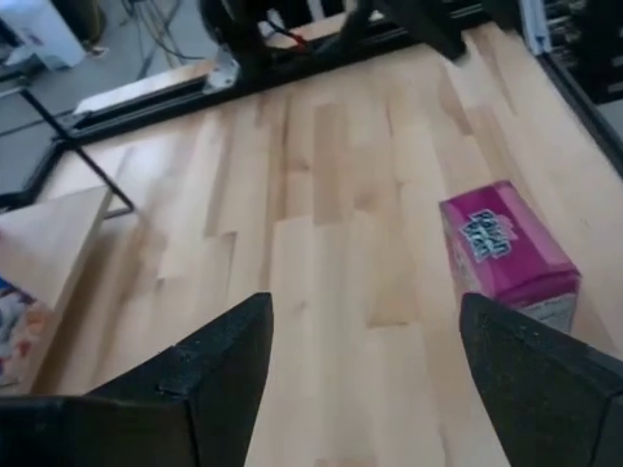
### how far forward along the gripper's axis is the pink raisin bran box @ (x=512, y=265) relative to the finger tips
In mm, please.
82

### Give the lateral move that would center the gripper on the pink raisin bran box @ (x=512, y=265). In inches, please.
right: 2.9

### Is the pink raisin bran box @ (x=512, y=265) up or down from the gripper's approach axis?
down

